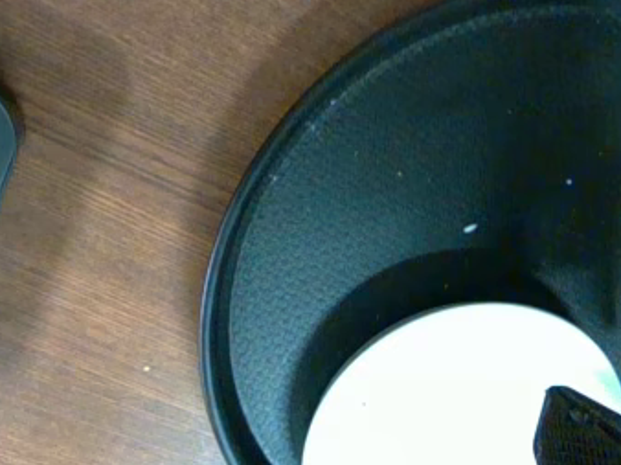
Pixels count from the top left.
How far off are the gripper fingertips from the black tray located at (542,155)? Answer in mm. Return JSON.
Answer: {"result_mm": 274}
